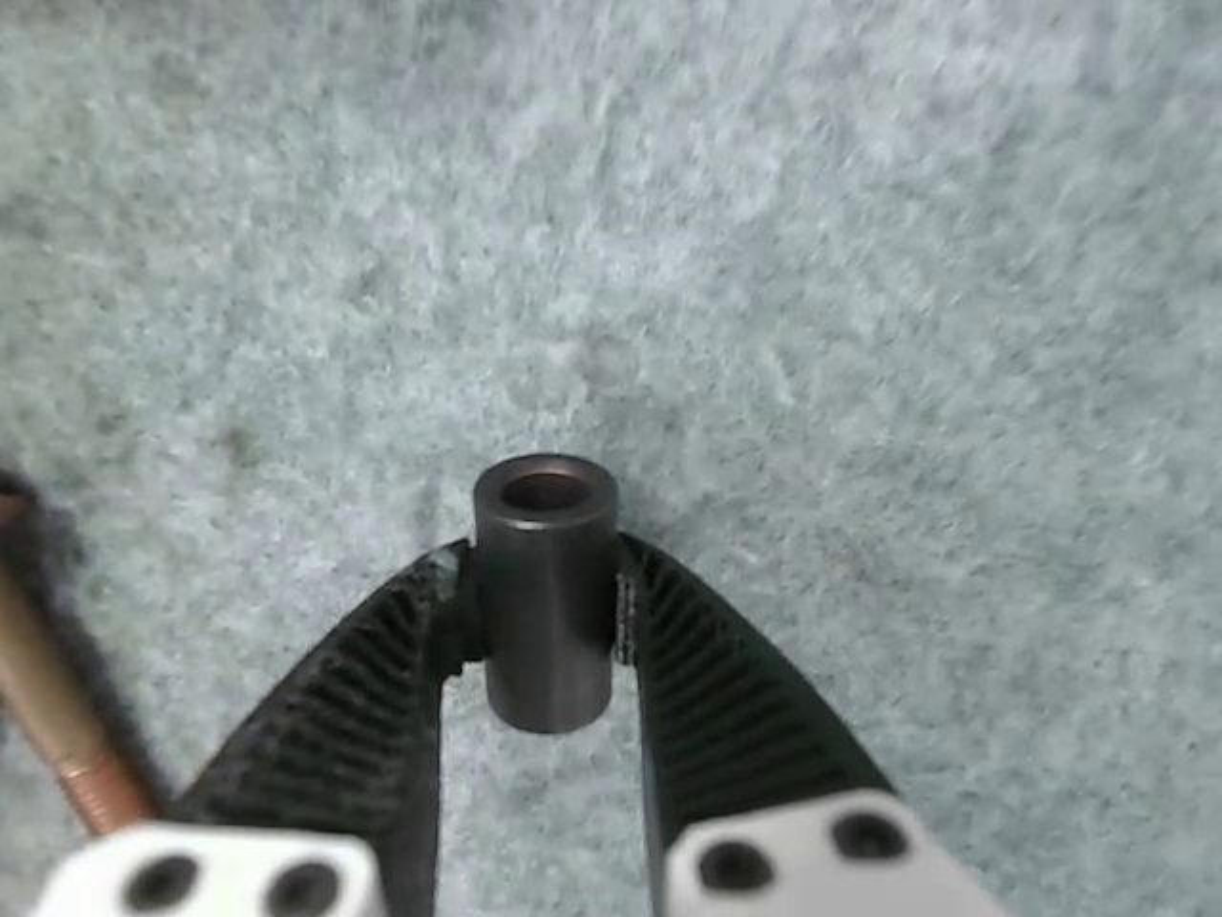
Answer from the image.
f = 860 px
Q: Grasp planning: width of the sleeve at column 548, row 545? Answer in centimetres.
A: Around 1.9 centimetres, I'd say.
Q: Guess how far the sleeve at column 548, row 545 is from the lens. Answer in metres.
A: Maybe 0.112 metres.
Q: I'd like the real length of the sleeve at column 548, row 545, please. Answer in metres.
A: Looks like 0.041 metres.
